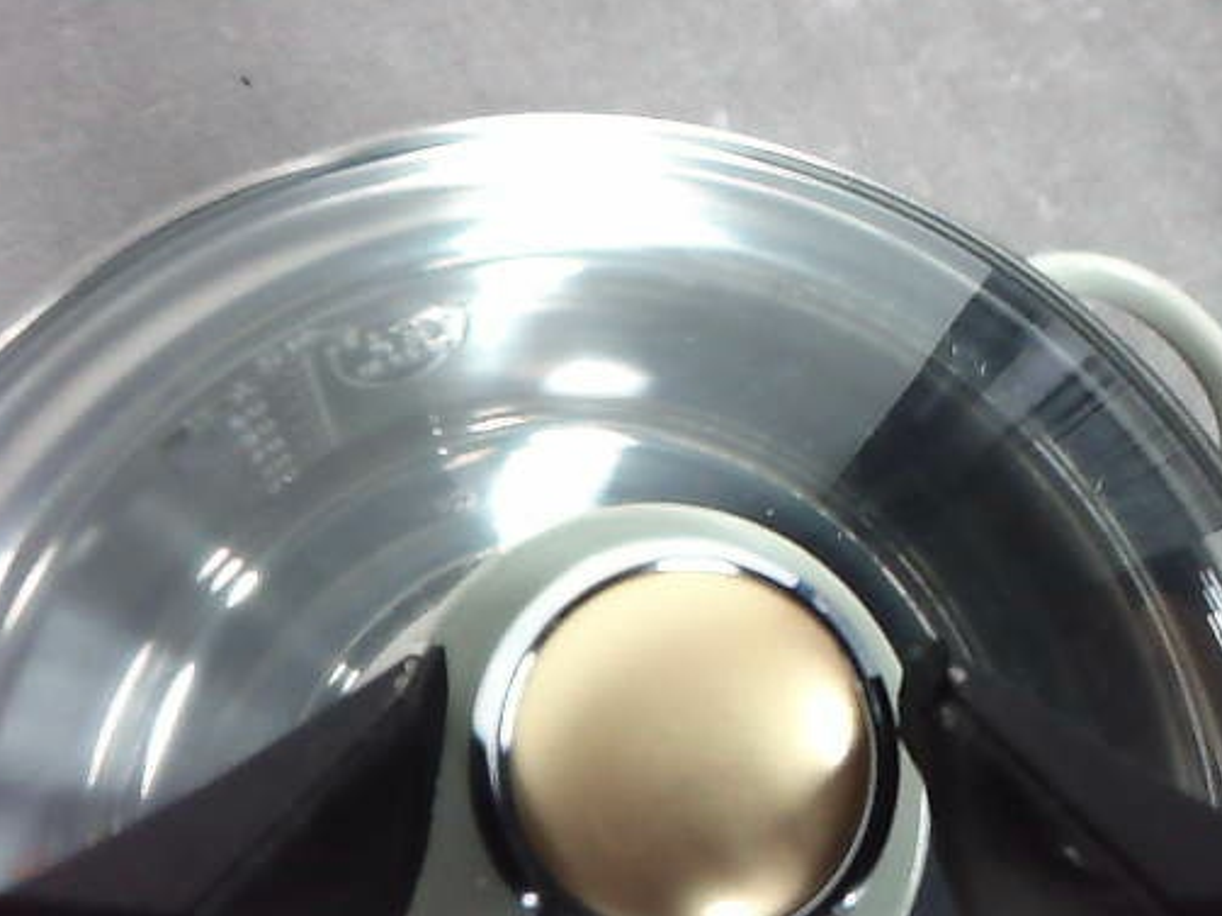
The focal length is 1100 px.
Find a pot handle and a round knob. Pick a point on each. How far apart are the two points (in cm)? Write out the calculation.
Pot handle: at (1111, 283), depth ≈ 23.4 cm
Round knob: at (691, 732), depth ≈ 11.6 cm
Gap in the image plane ≈ 11.1 cm
Depth gap = 23.4 - 11.6 = 11.8 cm
Distance = √(gap in the image plane² + depth gap²) = √(11.1² + 11.8²) = 16.2 cm
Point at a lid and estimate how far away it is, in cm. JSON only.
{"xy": [421, 351], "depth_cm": 21.4}
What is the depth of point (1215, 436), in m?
0.24
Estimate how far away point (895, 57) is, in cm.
41.1
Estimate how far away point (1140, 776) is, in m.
0.10
